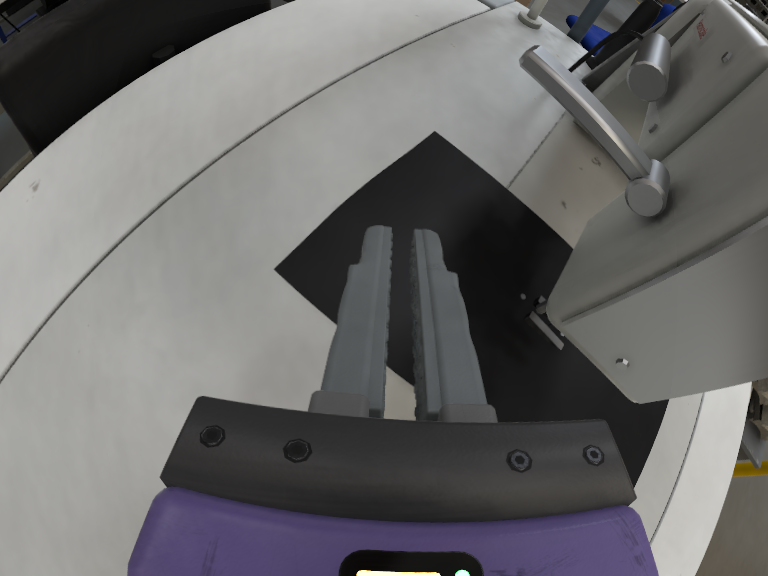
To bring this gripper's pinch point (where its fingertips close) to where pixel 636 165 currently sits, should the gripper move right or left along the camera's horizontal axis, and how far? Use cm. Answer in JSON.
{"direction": "right", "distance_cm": 8.7}

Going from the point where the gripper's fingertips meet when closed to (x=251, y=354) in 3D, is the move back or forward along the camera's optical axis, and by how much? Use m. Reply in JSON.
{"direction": "forward", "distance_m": 0.063}

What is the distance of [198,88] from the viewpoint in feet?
0.965

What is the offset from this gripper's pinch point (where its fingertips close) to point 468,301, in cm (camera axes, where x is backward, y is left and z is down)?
(-10.9, -5.6, 3.0)

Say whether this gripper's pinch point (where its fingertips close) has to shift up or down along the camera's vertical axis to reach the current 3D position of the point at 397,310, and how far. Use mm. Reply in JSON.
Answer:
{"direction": "down", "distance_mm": 35}

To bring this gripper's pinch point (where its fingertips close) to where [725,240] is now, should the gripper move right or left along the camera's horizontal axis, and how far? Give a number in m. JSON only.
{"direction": "right", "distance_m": 0.100}

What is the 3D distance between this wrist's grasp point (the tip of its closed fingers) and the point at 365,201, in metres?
0.131

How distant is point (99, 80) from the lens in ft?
0.873

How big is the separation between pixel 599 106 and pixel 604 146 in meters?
0.016

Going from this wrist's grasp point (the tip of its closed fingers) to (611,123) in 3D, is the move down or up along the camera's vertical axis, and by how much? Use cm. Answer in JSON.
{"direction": "up", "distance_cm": 4.2}

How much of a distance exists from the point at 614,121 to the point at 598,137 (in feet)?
0.036

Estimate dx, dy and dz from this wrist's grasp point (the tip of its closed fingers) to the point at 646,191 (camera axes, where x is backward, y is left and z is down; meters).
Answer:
(0.053, -0.091, -0.017)

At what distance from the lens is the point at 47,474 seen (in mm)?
162

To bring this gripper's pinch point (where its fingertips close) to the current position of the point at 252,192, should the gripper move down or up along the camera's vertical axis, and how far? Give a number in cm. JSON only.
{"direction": "up", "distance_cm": 5.4}

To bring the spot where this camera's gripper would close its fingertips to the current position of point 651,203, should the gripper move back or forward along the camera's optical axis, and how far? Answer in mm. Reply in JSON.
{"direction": "back", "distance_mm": 52}

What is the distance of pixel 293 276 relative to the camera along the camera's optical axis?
253 millimetres

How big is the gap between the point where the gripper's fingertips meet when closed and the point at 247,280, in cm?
12.9

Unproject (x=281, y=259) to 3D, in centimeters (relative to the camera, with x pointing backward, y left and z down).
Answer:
(-25.6, 7.2, -2.0)

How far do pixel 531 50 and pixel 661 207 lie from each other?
0.077 meters

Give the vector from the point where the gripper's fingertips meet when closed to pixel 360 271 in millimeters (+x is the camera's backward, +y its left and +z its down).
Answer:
(41, 16, 14)
